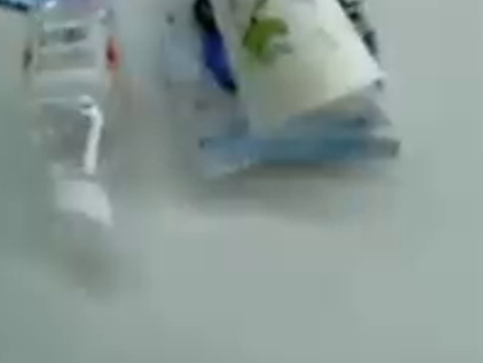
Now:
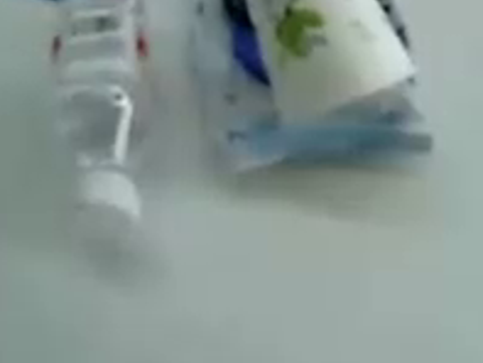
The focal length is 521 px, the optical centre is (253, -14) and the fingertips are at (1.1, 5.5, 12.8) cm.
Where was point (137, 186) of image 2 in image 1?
[109, 195]
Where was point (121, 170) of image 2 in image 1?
[92, 179]
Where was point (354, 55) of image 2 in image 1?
[319, 62]
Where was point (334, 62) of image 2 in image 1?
[299, 69]
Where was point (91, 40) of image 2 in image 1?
[62, 51]
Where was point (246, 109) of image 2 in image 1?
[215, 116]
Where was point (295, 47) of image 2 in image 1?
[261, 55]
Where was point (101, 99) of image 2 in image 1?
[71, 109]
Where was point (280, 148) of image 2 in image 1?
[250, 154]
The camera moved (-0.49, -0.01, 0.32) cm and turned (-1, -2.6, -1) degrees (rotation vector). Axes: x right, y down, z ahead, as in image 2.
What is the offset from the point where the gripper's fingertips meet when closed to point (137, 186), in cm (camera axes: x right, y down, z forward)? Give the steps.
Match in image 1: (109, 195)
Lens distortion: too large to triangulate
Depth: about 23.8 cm
Right of the camera: about -5.7 cm
Down from the camera: about 9.8 cm
From the fingertips = (right, down, depth) - fingertips = (-5.7, 9.8, 23.8) - (1.1, 5.5, 12.8) = (-6.8, 4.3, 11.0) cm
Would the fingertips close on that exact spot? no
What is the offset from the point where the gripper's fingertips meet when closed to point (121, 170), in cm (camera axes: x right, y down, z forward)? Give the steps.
Match in image 1: (92, 179)
Lens distortion: too large to triangulate
Depth: about 21.4 cm
Right of the camera: about -5.8 cm
Down from the camera: about 8.1 cm
From the fingertips = (right, down, depth) - fingertips = (-5.8, 8.1, 21.4) - (1.1, 5.5, 12.8) = (-6.9, 2.6, 8.6) cm
Would the fingertips close on that exact spot? no
